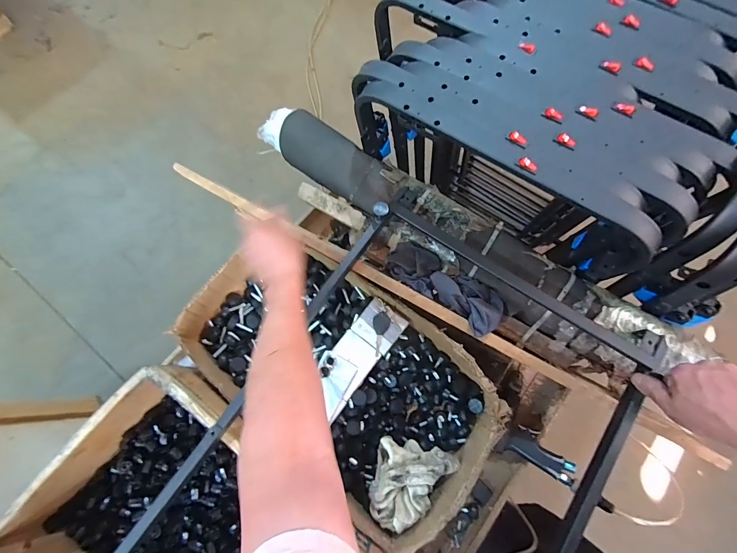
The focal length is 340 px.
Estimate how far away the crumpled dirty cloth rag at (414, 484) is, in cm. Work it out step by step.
Edges: (415, 440), (386, 529)
Physical span ≈ 16.3 cm
Span in the image = √((415 − 386)² + (529 − 440)²) = 94 px
Distance = focal length × physical span / span in the image = 340 × 16.3 / 94 = 59.0 cm
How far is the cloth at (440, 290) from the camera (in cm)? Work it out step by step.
Edges: (392, 251), (499, 325)
Physical span ≈ 23.3 cm
Span in the image = √((499 − 392)² + (325 − 251)²) = 130 px
Distance = focal length × physical span / span in the image = 340 × 23.3 / 130 = 60.9 cm
